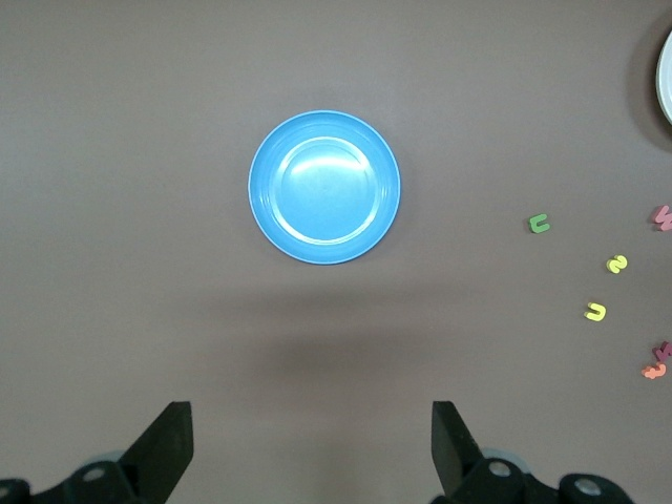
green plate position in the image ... Not in the image
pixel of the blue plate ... 323,188
